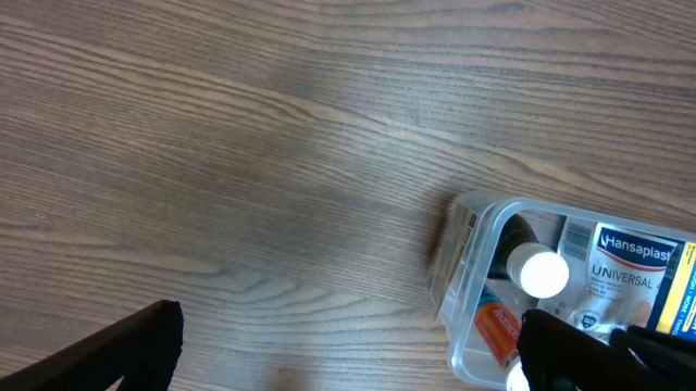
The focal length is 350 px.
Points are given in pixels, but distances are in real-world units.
how far pixel (79, 333) from pixel (651, 150)
Answer:
0.550 m
Estimate the distance from the camera to pixel (364, 331).
Answer:
0.334 m
If I'm looking through this camera, how far away is pixel (265, 250)?
Answer:
0.316 m
So how far is pixel (364, 331) from pixel (185, 117)?
Answer:
0.250 m
Pixel (673, 79) is how far from the camera?
Answer:
0.308 m
What's the camera's distance to pixel (185, 117)?
Answer:
0.293 m
